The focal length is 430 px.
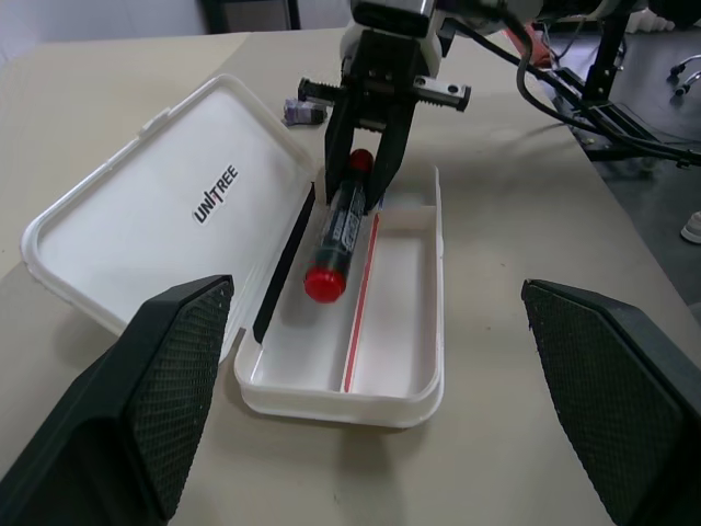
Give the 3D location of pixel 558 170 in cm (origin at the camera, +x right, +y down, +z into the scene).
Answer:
(14.8, -6.7, 30.2)

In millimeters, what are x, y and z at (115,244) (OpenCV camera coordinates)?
(-89, -8, 165)

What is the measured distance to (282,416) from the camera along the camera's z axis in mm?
175

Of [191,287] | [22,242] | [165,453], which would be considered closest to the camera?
[165,453]

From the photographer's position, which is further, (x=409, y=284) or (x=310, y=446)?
(x=409, y=284)

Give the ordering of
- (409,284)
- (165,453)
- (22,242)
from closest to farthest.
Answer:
1. (165,453)
2. (22,242)
3. (409,284)

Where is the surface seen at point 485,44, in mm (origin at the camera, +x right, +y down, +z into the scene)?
(106, -170, 330)

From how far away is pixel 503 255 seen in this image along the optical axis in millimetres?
236

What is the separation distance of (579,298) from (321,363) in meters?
0.132

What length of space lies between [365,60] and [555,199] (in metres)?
0.147

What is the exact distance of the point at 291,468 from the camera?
0.158m

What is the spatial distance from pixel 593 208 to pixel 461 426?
176mm

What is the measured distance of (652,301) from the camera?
20.8 centimetres

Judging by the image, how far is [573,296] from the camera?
83 millimetres

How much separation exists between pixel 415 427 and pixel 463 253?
4.15 inches

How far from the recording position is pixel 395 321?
207mm

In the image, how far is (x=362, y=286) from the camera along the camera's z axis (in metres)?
0.226

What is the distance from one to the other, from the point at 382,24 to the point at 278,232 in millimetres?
125

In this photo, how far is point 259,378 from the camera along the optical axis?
0.620 ft

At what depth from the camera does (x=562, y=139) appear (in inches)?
13.20

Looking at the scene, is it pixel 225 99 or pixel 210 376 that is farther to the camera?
pixel 225 99

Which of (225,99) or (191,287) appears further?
(225,99)

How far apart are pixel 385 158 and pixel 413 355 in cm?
11.4
